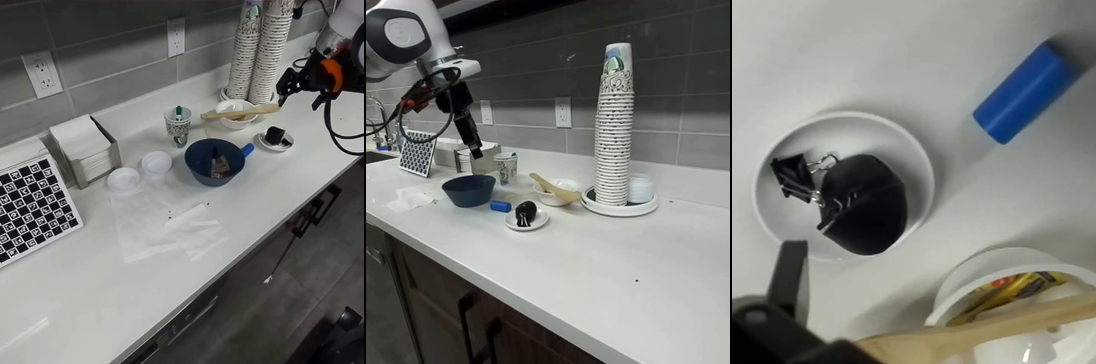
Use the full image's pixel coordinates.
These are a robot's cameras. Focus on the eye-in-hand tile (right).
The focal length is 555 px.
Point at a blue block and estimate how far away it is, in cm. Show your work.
Pixel: (1024, 92)
Edges: (987, 133), (1062, 58)
Apparent span = √((1062 − 987)² + (133 − 58)²) = 106 px
Real span ≈ 5.9 cm
Distance from the camera = focal length × real span / apparent span = 555 × 5.9 / 106 = 30.9 cm
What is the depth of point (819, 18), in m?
0.316
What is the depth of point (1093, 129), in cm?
37.8
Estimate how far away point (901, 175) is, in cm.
37.6
